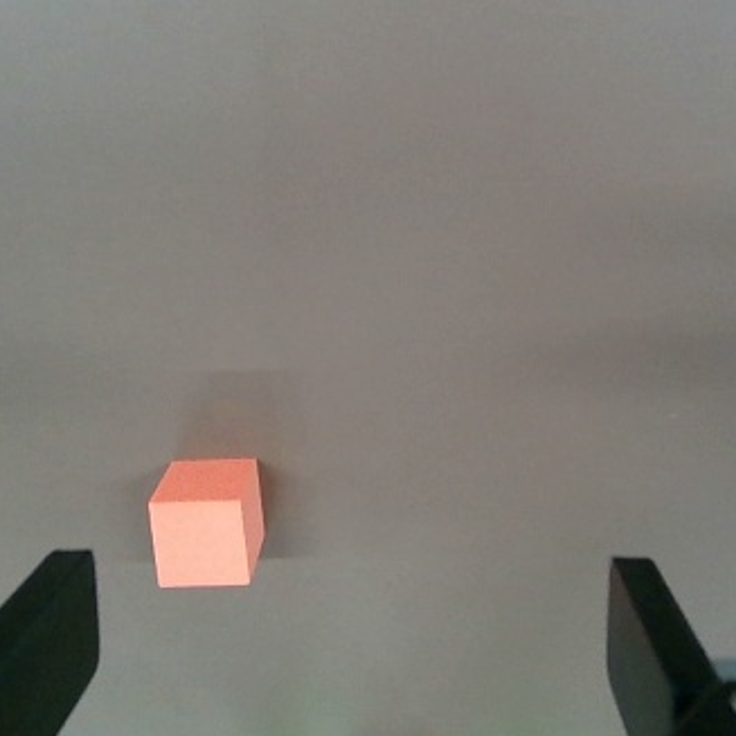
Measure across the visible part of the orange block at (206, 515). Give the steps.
Physical size: about 8.3 cm
Edge pixels: (203, 459), (210, 585)
Size in the image = sqrt((210 - 203)^2 + (585 - 459)^2) = 126 px
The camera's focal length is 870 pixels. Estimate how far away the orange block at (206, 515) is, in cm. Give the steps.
Distance = focal length * physical size / size in the image = 870 * 8.3 / 126 = 57.3 cm
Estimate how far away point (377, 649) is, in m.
0.657
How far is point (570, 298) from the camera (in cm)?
58.5
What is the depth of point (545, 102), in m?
0.551
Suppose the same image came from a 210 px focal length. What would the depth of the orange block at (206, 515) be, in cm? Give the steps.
Distance = focal length * physical size / size in the image = 210 * 8.3 / 126 = 13.8 cm
